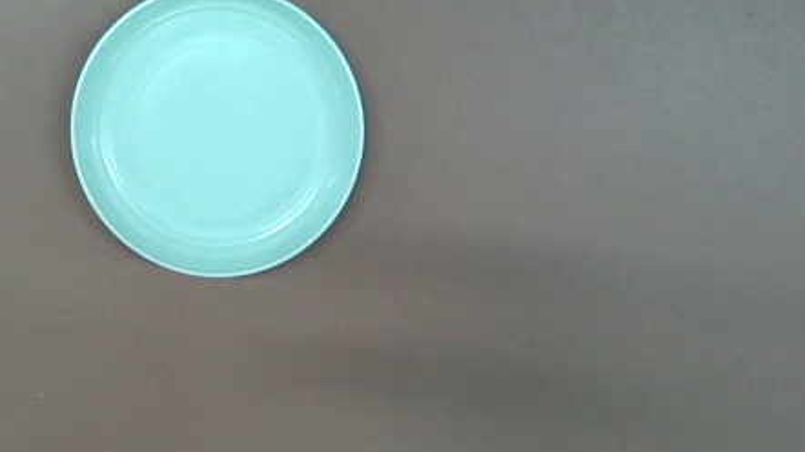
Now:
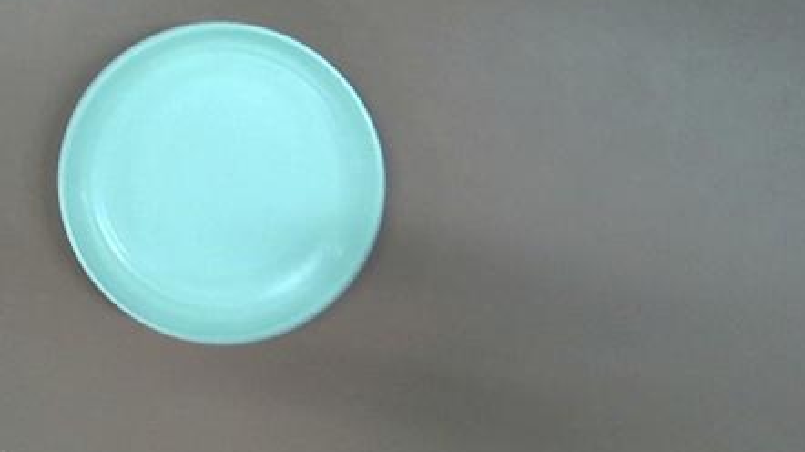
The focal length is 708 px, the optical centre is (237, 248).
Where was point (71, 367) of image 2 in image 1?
[96, 310]
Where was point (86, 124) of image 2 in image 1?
[91, 85]
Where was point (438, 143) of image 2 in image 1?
[413, 78]
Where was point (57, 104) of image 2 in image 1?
[65, 71]
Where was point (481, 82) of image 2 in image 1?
[449, 19]
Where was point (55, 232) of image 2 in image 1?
[72, 187]
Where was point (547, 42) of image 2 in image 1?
out of view
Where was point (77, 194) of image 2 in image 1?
[88, 148]
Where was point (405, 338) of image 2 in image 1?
[399, 265]
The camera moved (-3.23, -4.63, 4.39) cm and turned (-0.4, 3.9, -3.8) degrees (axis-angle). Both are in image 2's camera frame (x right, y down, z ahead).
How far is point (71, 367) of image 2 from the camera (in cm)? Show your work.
Same point in image 1: (96, 310)
Lens distortion: small
With the camera's turn undone = (96, 310) rotated by (0.4, -3.9, 3.8) degrees = (42, 295)
Disparity in y = 295 - 367 = -72 px
Pixels from centre = 295 - 248 = 47 px
Depth = (focal length × move down - pixels from centre × move ahead) / disparity = (708 × (-4.63) - 47 × 4.39) / (-72) = (-3278.04 - 206.33) / (-72) = -3484.37 / (-72) = 48.4 cm
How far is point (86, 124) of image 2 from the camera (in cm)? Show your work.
Same point in image 1: (91, 85)
Lens distortion: small
With the camera's turn undone = (91, 85) rotated by (0.4, -3.9, 3.8) degrees = (51, 66)
Disparity in y = 66 - 124 = -58 px
Pixels from centre = 66 - 248 = -182 px
Depth = (focal length × move down - pixels from centre × move ahead) / disparity = (708 × (-4.63) - (-182) × 4.39) / (-58) = (-3278.04 - (-798.98)) / (-58) = -2479.06 / (-58) = 42.7 cm
